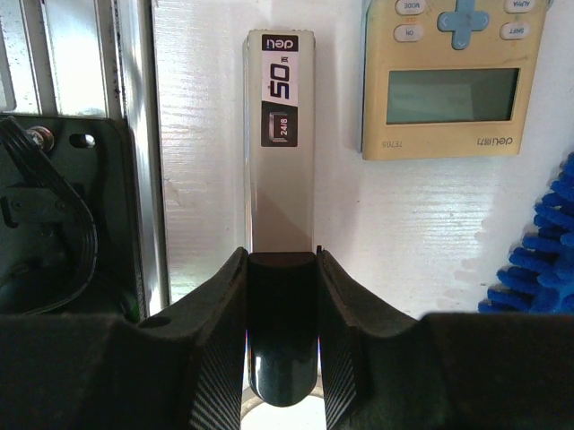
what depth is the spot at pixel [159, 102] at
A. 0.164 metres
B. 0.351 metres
A
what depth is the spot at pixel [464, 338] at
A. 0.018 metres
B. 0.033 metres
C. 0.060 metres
B
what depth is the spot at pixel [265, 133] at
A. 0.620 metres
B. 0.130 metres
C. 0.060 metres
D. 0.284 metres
B
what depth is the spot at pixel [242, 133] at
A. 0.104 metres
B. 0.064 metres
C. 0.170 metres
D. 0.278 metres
C
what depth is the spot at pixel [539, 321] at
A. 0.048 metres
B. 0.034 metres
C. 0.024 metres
B
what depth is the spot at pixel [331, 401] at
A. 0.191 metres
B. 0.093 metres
B
